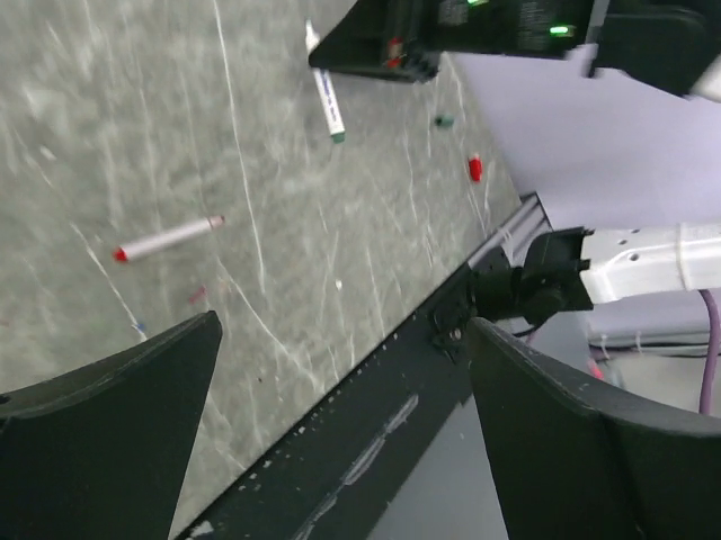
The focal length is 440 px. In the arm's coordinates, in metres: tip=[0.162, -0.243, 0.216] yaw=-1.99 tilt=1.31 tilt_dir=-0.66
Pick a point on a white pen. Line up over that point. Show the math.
White pen: pixel (128, 252)
Going straight down, the gripper lands at: (145, 371)
Offset right in the image ≈ -0.026 m
Offset up in the image ≈ 0.076 m
Image right, in the arm's axes = (cos(yaw), sin(yaw)) = (cos(-1.99), sin(-1.99)) = (-0.407, -0.913)
Image up, in the arm's axes = (-sin(yaw), cos(yaw)) = (0.913, -0.407)
Move = offset right × image right + offset up × image up = -0.026 × (-0.407, -0.913) + 0.076 × (0.913, -0.407) = (0.080, -0.007) m
Target = tip + move = (0.162, -0.243) + (0.080, -0.007) = (0.242, -0.250) m
Length of the move = √(0.080² + (-0.007)²) = 0.080 m
Lined up before moving (within 0.02 m)? 0.080 ≥ 0.02, so no
